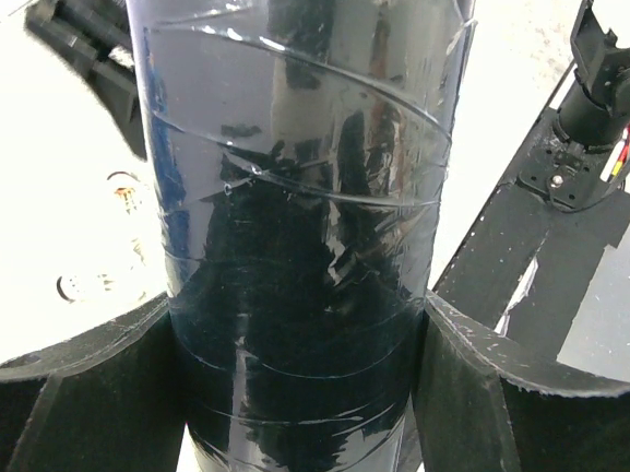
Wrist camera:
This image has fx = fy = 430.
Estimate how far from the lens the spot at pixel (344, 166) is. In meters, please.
0.078 meters from the camera.
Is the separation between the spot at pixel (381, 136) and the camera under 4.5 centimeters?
no
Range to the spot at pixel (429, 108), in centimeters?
8.2 centimeters or so.
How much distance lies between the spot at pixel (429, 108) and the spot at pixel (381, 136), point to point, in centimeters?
Roughly 1.2 centimeters in a straight line.
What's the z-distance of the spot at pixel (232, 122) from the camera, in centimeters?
About 7.3 centimeters.
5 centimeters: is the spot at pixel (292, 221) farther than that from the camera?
yes
